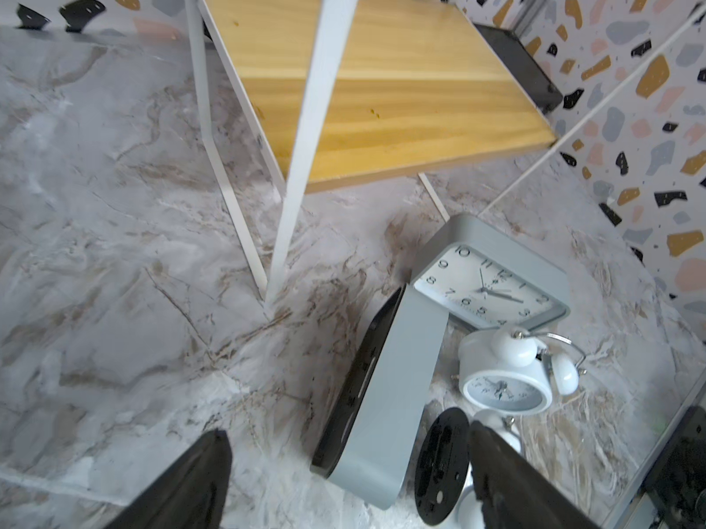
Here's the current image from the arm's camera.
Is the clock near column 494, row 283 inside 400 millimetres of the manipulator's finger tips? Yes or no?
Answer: yes
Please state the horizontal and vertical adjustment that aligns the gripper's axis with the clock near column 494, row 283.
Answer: right: 150 millimetres, then down: 59 millimetres
